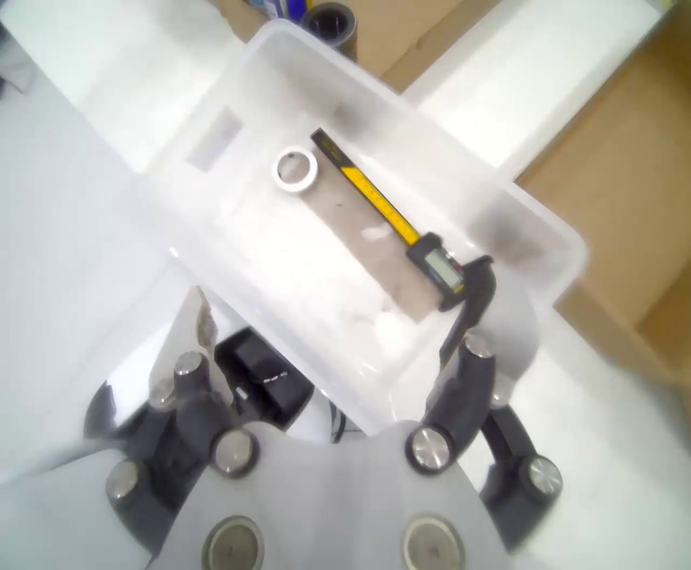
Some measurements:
### distance from camera to the spot at [486, 360] in m?
0.077 meters

### Next, the distance between the spot at [79, 323] and the spot at [417, 248]. I need it in m.
0.421 meters

### does the spot at [481, 452] exceed 0.1 meters in distance from the camera
Yes

### Which of the spot at [417, 248] and the spot at [148, 236] is at the greater distance from the camera?
The spot at [148, 236]

### Measure the straight-line distance from the spot at [551, 266] to the spot at [148, 236]. I need it in m.
0.405 meters

### Distance of the spot at [486, 360] relative to the spot at [481, 452] in m?
0.262 meters

